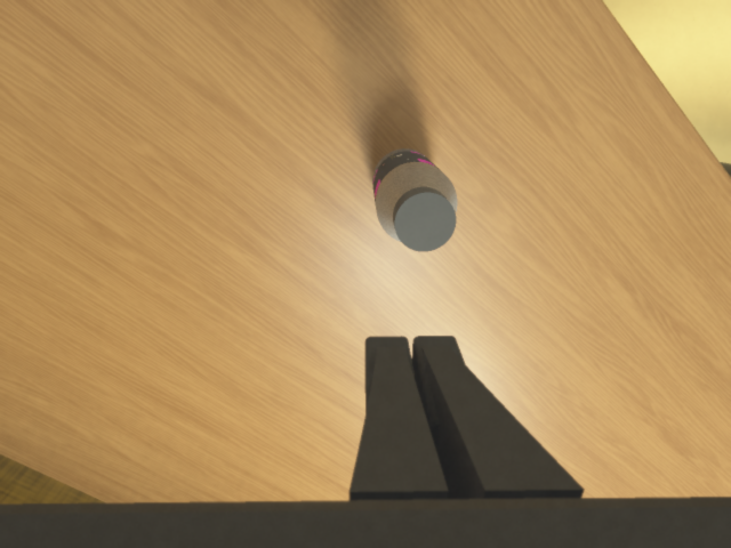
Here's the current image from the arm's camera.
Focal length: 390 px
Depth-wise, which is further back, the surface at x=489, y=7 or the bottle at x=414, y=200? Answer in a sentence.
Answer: The more distant is the surface at x=489, y=7.
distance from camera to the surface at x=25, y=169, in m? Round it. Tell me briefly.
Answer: Approximately 0.28 metres.
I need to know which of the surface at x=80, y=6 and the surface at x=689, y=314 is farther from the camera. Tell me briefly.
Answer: Probably the surface at x=689, y=314.
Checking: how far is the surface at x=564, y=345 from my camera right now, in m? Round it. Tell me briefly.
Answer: Estimated at 0.35 metres.
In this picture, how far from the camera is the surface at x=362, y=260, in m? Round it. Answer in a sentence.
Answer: The camera is 0.31 metres from the surface at x=362, y=260.
